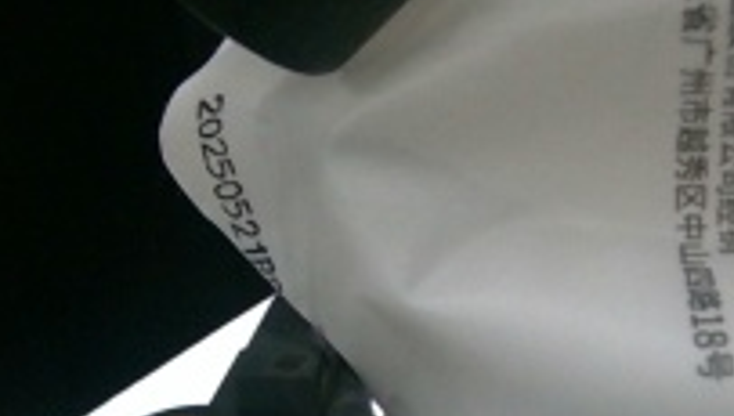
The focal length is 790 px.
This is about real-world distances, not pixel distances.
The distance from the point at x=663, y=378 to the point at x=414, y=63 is 3.4 centimeters.
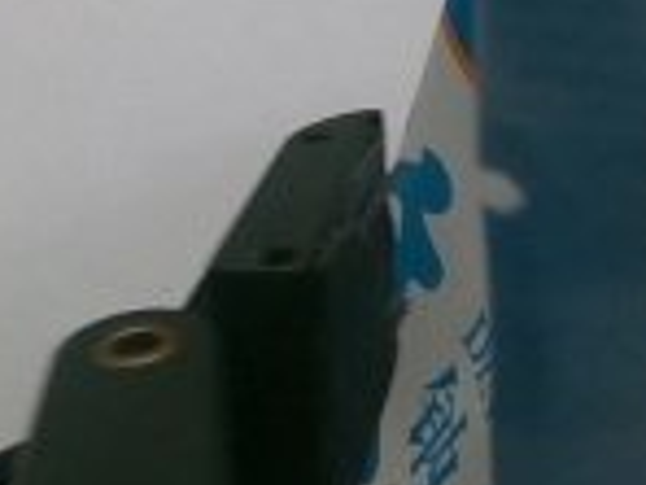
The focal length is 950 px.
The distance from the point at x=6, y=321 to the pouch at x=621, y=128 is 19.2 centimeters.
